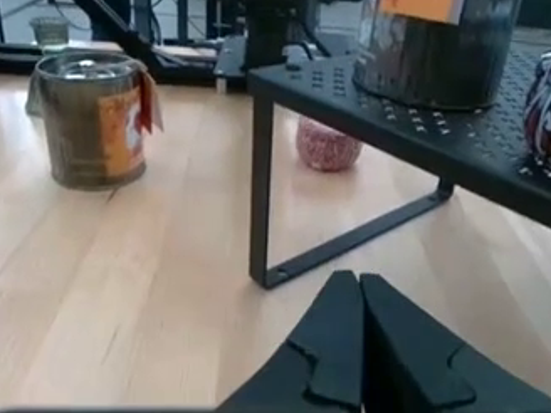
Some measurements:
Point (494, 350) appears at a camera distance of 31 cm.
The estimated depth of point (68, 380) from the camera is 28 cm.
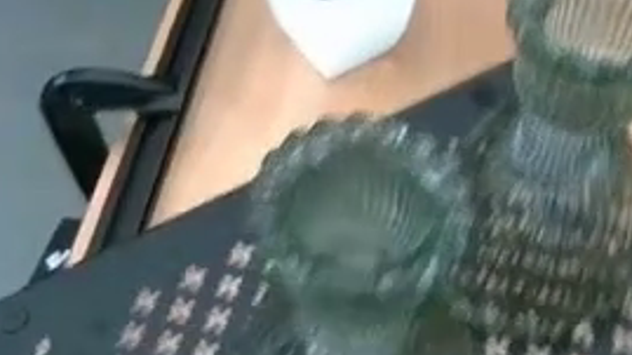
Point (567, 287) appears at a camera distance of 20 cm.
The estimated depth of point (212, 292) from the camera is 22 cm.
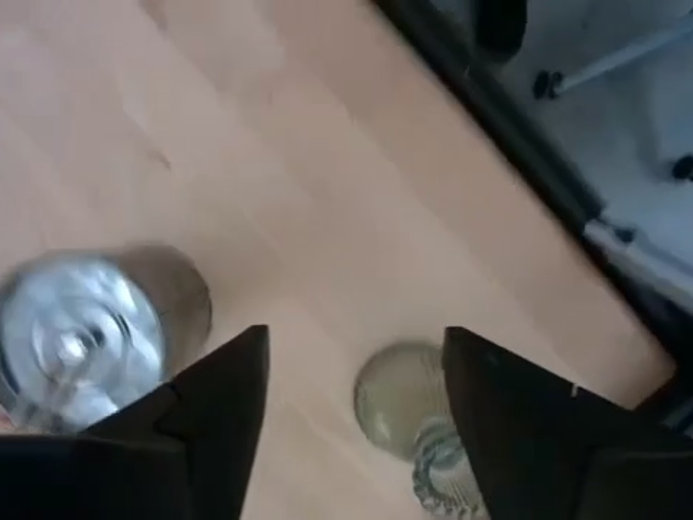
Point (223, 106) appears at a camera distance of 26 cm.
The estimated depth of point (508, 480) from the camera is 8 cm.
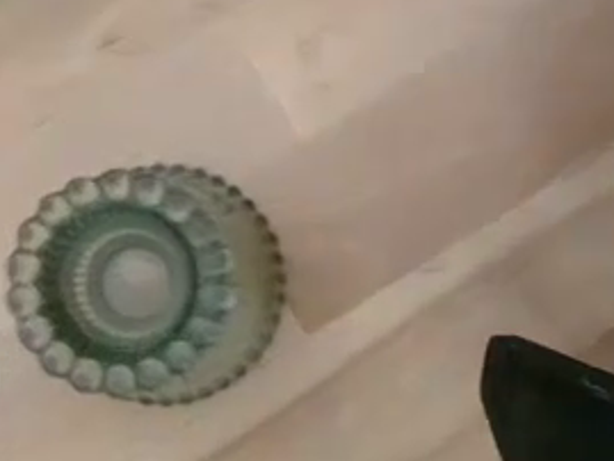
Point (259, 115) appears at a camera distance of 22 cm.
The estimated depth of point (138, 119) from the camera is 21 cm.
